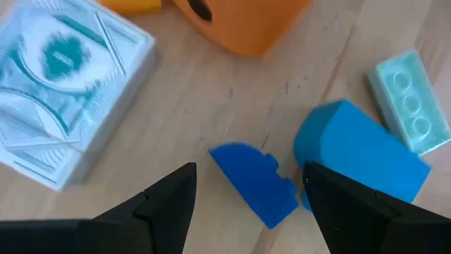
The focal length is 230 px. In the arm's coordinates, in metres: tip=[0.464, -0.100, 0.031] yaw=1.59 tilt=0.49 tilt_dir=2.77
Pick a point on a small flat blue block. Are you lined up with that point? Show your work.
Small flat blue block: pixel (255, 181)
Going straight down, the gripper lands at: (248, 169)
Offset right in the picture ≈ 0.003 m
Offset up in the picture ≈ -0.006 m
Picture right, in the arm's axes = (cos(yaw), sin(yaw)) = (cos(1.59), sin(1.59)) = (-0.019, 1.000)
Picture up, in the arm's axes = (-sin(yaw), cos(yaw)) = (-1.000, -0.019)
Move = offset right × picture right + offset up × picture up = 0.003 × (-0.019, 1.000) + (-0.006) × (-1.000, -0.019) = (0.006, 0.003) m
Goal = tip + move = (0.464, -0.100) + (0.006, 0.003) = (0.470, -0.097) m
Length of the move = √(0.006² + 0.003²) = 0.007 m
Lined up (within 0.02 m)? 0.007 < 0.02, so yes
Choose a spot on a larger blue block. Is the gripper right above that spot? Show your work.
Larger blue block: pixel (359, 152)
Going straight down, the gripper lands at: (248, 169)
Offset right in the picture ≈ 0.058 m
Offset up in the picture ≈ 0.007 m
Picture right, in the arm's axes = (cos(yaw), sin(yaw)) = (cos(1.59), sin(1.59)) = (-0.019, 1.000)
Picture up, in the arm's axes = (-sin(yaw), cos(yaw)) = (-1.000, -0.019)
Move = offset right × picture right + offset up × picture up = 0.058 × (-0.019, 1.000) + 0.007 × (-1.000, -0.019) = (-0.008, 0.058) m
Goal = tip + move = (0.464, -0.100) + (-0.008, 0.058) = (0.456, -0.042) m
Length of the move = √((-0.008)² + 0.058²) = 0.059 m
Lined up (within 0.02 m)? 0.059 ≥ 0.02, so no
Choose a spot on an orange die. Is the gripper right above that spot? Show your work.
Orange die: pixel (242, 20)
Going straight down, the gripper lands at: (248, 169)
Offset right in the picture ≈ -0.006 m
Offset up in the picture ≈ 0.066 m
Picture right, in the arm's axes = (cos(yaw), sin(yaw)) = (cos(1.59), sin(1.59)) = (-0.019, 1.000)
Picture up, in the arm's axes = (-sin(yaw), cos(yaw)) = (-1.000, -0.019)
Move = offset right × picture right + offset up × picture up = -0.006 × (-0.019, 1.000) + 0.066 × (-1.000, -0.019) = (-0.066, -0.007) m
Goal = tip + move = (0.464, -0.100) + (-0.066, -0.007) = (0.398, -0.107) m
Length of the move = √((-0.066)² + (-0.007)²) = 0.066 m
Lined up (within 0.02 m)? 0.066 ≥ 0.02, so no
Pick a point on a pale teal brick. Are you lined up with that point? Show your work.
Pale teal brick: pixel (407, 101)
Going straight down, the gripper lands at: (248, 169)
Offset right in the picture ≈ 0.111 m
Offset up in the picture ≈ 0.040 m
Picture right, in the arm's axes = (cos(yaw), sin(yaw)) = (cos(1.59), sin(1.59)) = (-0.019, 1.000)
Picture up, in the arm's axes = (-sin(yaw), cos(yaw)) = (-1.000, -0.019)
Move = offset right × picture right + offset up × picture up = 0.111 × (-0.019, 1.000) + 0.040 × (-1.000, -0.019) = (-0.042, 0.110) m
Goal = tip + move = (0.464, -0.100) + (-0.042, 0.110) = (0.422, 0.010) m
Length of the move = √((-0.042)² + 0.110²) = 0.118 m
Lined up (within 0.02 m)? 0.118 ≥ 0.02, so no
